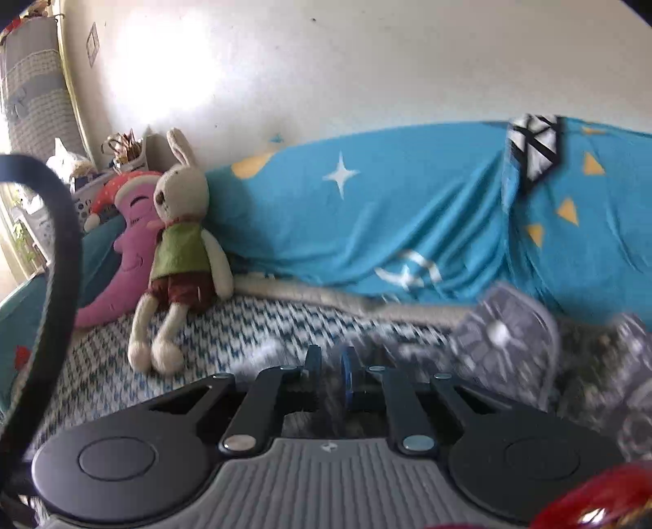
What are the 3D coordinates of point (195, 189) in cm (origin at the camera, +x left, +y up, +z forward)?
(21.2, 14.7, 43.7)

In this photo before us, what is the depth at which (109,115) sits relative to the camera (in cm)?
77.1

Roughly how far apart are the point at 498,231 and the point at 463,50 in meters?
0.20

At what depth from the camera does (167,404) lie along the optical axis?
7.0 centimetres

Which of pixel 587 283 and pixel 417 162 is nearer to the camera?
pixel 587 283

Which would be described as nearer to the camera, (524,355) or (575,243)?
(524,355)

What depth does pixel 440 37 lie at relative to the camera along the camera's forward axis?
0.23 metres

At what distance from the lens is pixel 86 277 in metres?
0.48

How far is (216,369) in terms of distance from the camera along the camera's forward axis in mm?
306

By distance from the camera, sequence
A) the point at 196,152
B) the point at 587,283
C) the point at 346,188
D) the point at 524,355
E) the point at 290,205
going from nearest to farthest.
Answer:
the point at 524,355, the point at 587,283, the point at 346,188, the point at 290,205, the point at 196,152

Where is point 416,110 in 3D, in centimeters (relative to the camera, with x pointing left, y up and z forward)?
(-10.1, 19.5, 29.5)

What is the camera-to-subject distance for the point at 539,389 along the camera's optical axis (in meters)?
0.14

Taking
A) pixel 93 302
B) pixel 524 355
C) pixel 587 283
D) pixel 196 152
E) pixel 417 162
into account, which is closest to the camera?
pixel 524 355

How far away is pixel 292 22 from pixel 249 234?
325 millimetres

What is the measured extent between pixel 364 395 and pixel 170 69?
0.74 metres

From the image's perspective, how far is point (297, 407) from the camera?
0.291 ft

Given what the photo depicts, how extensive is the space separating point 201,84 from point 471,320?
1.983ft

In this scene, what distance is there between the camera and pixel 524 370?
0.15m

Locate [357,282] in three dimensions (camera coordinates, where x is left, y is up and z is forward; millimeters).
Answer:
(-33, -1, 338)

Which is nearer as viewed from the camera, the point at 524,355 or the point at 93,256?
the point at 524,355

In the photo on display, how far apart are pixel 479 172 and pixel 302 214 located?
0.702 feet

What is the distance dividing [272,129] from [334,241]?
241 millimetres

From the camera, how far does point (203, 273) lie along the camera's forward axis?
404 mm
